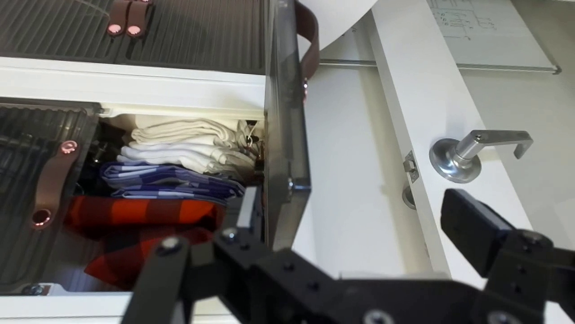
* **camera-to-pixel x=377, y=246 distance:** 64 centimeters.
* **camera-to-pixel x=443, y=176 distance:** 57 centimeters.
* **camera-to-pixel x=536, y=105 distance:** 89 centimeters.
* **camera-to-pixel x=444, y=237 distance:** 51 centimeters.
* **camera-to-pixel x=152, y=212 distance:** 39 centimeters.
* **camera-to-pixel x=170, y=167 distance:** 42 centimeters.
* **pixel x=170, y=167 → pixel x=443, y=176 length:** 44 centimeters.
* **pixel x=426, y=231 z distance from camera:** 55 centimeters.
